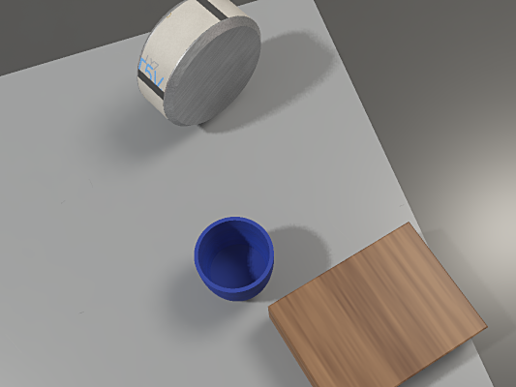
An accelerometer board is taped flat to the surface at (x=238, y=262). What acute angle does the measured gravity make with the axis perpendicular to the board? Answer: approx. 0°
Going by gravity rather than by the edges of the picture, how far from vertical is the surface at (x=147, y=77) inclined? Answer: approx. 25°
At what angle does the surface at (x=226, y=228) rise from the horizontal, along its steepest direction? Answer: approx. 88°
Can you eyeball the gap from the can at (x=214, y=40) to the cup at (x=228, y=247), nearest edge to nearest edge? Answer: approx. 7.9 cm
